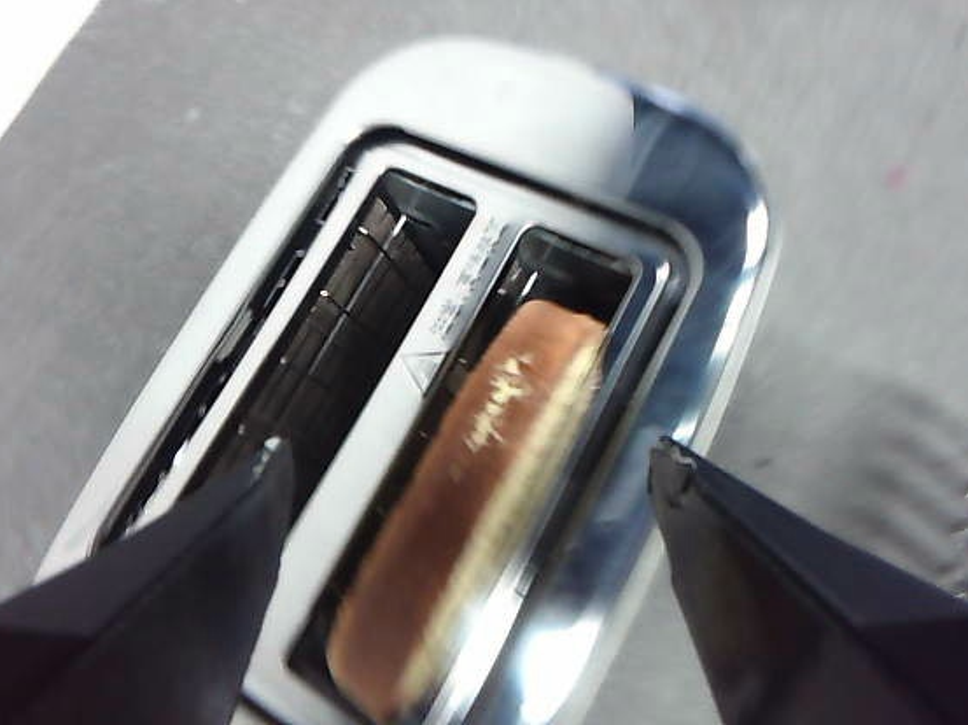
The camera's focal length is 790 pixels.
Please state the horizontal and vertical adjustment that aligns the gripper's axis with the bread at (478, 498). I need it in metres.
right by 0.001; down by 0.029
Going 0.082m along the direction the fingers point: short of the bread at (478, 498) still? True or false?
False
